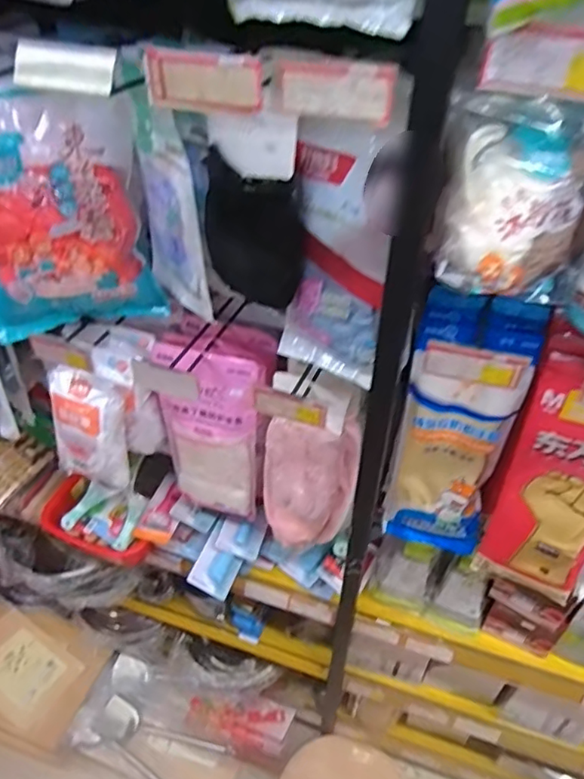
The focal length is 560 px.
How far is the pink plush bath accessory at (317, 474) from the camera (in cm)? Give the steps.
Edge pixels: (298, 422), (298, 548)
Physical size: about 20.2 cm
Size in the image = 548 - 422 = 126 px
Distance from the camera = focal length * physical size / size in the image = 560 * 20.2 / 126 = 89.8 cm
